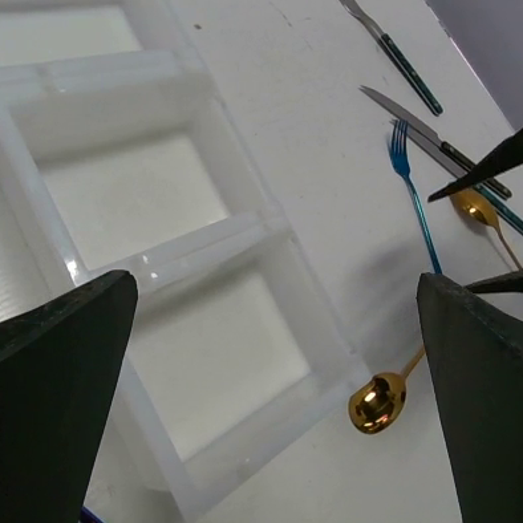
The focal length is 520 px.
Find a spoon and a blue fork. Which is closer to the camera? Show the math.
Spoon: pixel (377, 402), depth ≈ 41.8 cm
Blue fork: pixel (398, 137), depth ≈ 56.6 cm
Depths: 41.8 < 56.6
Closer to the camera: spoon
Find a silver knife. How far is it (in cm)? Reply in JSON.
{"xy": [389, 104], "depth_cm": 58.1}
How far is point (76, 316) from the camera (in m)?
0.112
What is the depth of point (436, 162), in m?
0.589
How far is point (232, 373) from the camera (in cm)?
36.5
